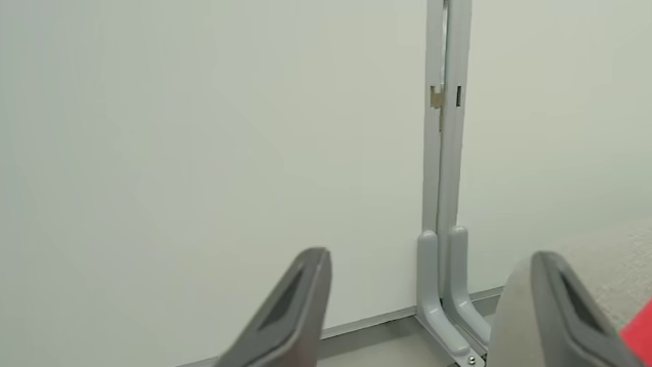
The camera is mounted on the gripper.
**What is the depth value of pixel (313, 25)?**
74.9 cm

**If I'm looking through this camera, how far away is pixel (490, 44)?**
83.5 cm

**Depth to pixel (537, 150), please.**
92.3 cm

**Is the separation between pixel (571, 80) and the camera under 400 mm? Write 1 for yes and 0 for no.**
0

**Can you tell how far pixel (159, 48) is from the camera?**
70.1 cm

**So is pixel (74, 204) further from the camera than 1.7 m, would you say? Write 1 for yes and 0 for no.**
0

